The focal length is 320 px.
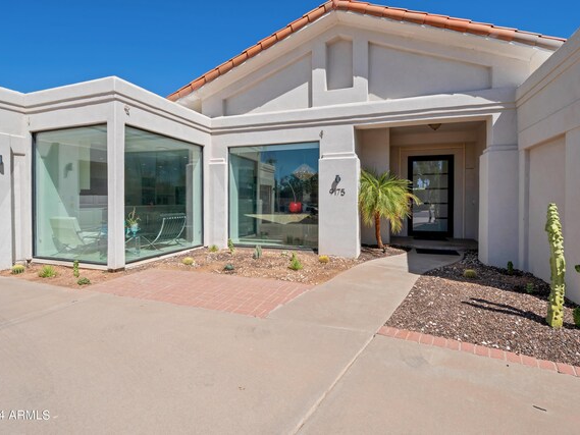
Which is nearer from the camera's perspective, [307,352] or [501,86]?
[307,352]

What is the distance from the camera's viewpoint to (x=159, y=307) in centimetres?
456

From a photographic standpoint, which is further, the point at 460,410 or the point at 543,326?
the point at 543,326

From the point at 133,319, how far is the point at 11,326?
1.32 m

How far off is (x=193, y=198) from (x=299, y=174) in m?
2.92

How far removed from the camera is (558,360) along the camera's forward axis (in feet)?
9.69

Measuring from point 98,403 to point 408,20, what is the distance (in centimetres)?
853

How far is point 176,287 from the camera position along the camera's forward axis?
5444 millimetres

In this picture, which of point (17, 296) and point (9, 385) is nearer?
point (9, 385)

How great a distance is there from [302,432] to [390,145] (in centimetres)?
1030

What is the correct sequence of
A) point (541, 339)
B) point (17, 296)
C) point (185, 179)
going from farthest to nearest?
point (185, 179)
point (17, 296)
point (541, 339)

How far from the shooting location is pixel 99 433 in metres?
2.16

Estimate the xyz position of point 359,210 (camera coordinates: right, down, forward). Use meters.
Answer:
(1.71, -0.17, 7.82)

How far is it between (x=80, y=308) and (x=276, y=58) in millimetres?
7367

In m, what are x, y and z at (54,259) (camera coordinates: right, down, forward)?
(-5.17, 0.92, 7.30)

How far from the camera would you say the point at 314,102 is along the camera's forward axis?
8247mm

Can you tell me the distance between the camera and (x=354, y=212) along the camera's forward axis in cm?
772

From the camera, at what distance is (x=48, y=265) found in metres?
7.20

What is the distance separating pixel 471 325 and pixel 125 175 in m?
6.66

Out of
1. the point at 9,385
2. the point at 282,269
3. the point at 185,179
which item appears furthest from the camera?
the point at 185,179

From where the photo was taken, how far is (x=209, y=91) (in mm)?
9384

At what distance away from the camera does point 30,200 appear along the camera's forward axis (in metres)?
7.33

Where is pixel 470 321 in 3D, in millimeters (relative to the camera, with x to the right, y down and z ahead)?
(2172, 1251, 3784)
